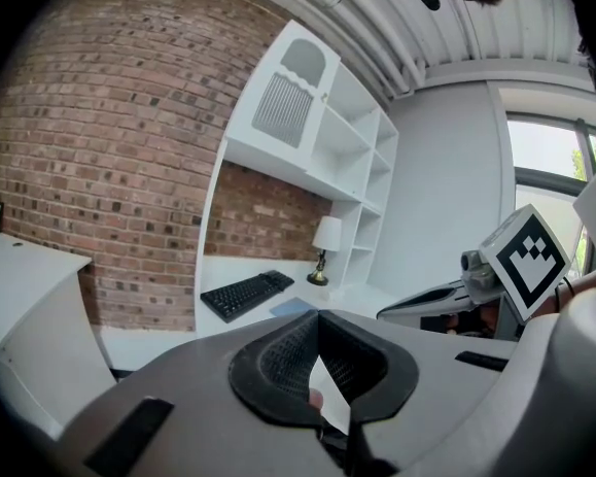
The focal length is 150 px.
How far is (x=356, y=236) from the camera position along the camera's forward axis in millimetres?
1089

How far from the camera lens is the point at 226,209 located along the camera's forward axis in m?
0.729

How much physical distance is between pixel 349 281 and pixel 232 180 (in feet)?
3.037

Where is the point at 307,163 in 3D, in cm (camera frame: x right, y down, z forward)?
(3.1, -27.8, 53.9)

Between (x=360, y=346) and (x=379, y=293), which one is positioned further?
(x=379, y=293)

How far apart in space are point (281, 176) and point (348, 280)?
0.789 meters

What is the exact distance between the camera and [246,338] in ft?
0.240

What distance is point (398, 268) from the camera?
1.060m

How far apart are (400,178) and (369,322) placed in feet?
4.720

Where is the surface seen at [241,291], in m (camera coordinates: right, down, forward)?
(-0.208, 0.191, 0.546)

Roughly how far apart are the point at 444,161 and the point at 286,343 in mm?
1486

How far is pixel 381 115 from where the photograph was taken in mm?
760

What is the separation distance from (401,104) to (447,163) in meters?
0.882

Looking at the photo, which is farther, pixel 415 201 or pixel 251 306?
pixel 415 201

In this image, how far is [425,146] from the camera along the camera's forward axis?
3.049 feet

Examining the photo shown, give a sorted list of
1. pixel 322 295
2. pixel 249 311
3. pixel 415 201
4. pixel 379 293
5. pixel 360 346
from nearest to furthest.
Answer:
pixel 360 346, pixel 249 311, pixel 322 295, pixel 379 293, pixel 415 201

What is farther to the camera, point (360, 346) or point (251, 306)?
point (251, 306)

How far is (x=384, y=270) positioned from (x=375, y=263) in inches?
4.09

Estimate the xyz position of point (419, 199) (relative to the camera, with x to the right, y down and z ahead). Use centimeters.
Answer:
(93.7, -30.2, 97.8)

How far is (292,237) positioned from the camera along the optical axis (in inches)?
38.36

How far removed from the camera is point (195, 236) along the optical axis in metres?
0.677

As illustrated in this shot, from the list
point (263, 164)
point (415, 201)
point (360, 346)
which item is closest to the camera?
point (360, 346)

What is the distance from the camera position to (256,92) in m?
0.379
